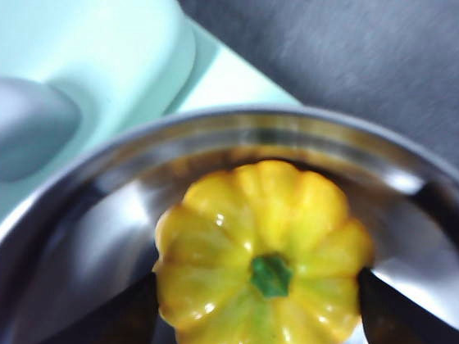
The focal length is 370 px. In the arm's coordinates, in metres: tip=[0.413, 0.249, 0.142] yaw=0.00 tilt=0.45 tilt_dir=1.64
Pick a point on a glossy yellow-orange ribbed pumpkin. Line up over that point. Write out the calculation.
Glossy yellow-orange ribbed pumpkin: at (262, 327)
Where the gripper would land: (260, 284)
Error right in the picture ≈ 0.001 m
Error up in the picture ≈ -0.012 m
Picture right, in the arm's axes = (cos(yaw), sin(yaw)) = (cos(0.00), sin(0.00)) = (1.000, 0.000)
Picture up, in the arm's axes = (-sin(yaw), cos(yaw)) = (0.000, 1.000)
Move = error right × picture right + error up × picture up = 0.001 × (1.000, 0.000) + (-0.012) × (0.000, 1.000) = (0.001, -0.012) m
New position = tip + move = (0.413, 0.249) + (0.001, -0.012) = (0.414, 0.237) m
Length of the move = √(0.001² + (-0.012)²) = 0.012 m
Lined up before moving (within 0.02 m)? 0.012 < 0.02, so yes
